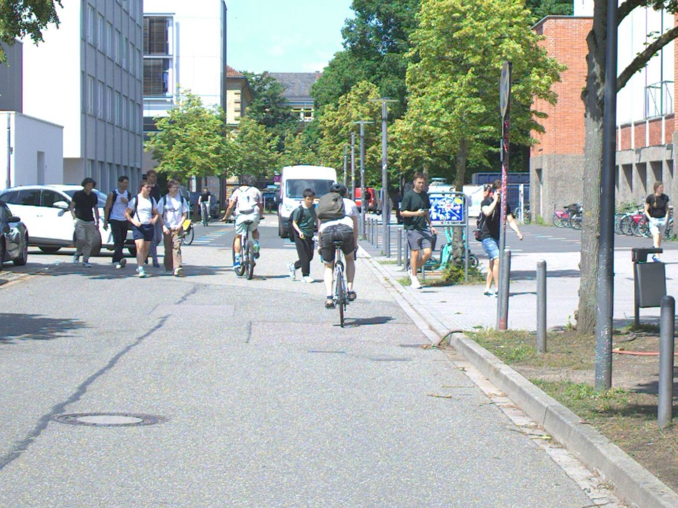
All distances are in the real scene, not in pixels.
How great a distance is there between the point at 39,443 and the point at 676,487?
163 inches

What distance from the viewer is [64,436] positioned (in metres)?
11.6

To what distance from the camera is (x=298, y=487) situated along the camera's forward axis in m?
9.69

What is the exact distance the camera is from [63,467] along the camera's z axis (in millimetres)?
10302

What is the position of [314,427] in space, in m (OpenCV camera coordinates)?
(-0.16, 1.14, 12.10)

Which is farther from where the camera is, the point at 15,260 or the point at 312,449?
the point at 15,260

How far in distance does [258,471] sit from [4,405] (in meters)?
3.71

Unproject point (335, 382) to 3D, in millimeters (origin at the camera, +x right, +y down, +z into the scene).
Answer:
(-29, 1055, 15148)

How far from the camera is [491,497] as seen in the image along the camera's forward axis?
9.41 metres

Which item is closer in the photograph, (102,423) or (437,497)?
(437,497)

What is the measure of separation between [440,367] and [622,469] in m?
6.93

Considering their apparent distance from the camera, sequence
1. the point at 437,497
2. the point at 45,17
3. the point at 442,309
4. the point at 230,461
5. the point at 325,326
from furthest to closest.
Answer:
the point at 45,17, the point at 442,309, the point at 325,326, the point at 230,461, the point at 437,497

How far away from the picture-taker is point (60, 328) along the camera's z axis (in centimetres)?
2071

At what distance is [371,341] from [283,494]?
10531 millimetres

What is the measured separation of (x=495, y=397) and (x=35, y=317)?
378 inches

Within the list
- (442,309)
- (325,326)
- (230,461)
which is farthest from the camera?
(442,309)

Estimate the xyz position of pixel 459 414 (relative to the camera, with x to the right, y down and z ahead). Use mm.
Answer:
(859, 1135, 13072)

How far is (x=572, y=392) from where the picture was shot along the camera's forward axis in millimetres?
13129

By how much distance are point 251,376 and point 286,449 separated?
464 cm

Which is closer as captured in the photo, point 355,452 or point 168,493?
point 168,493

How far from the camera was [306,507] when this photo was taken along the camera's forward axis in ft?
29.7

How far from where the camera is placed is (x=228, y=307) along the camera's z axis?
81.6 feet

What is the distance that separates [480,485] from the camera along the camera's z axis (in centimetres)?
970
